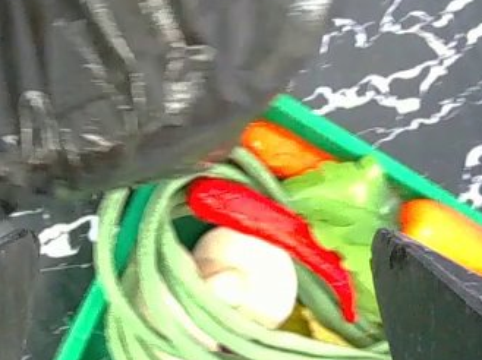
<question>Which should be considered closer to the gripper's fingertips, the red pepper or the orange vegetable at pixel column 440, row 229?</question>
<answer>The red pepper</answer>
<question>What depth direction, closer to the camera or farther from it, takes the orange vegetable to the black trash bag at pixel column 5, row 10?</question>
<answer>Closer</answer>
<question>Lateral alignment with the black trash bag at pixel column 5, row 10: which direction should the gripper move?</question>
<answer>Left</answer>
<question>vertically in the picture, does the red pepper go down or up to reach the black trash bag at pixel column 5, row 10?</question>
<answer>Up</answer>
